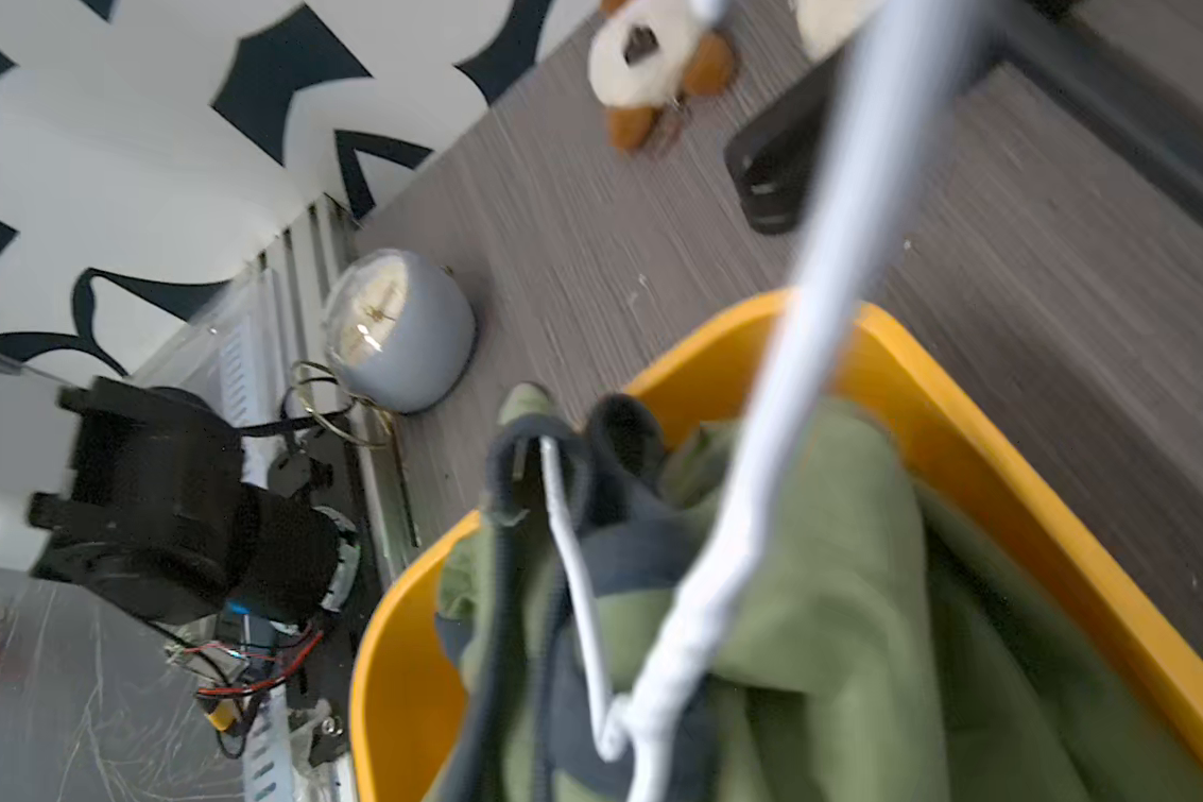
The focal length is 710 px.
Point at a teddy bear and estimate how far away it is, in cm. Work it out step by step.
Position in the image: (657, 54)
Edge pixels: (590, 82), (692, 13)
Span in pixels = √((692 - 590)² + (82 - 13)²) = 123 px
True span ≈ 6.4 cm
Depth = focal length · true span / span in pixels = 710 · 6.4 / 123 = 36.9 cm
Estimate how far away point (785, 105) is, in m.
0.311
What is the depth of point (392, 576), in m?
0.398
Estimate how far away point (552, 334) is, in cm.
39.7
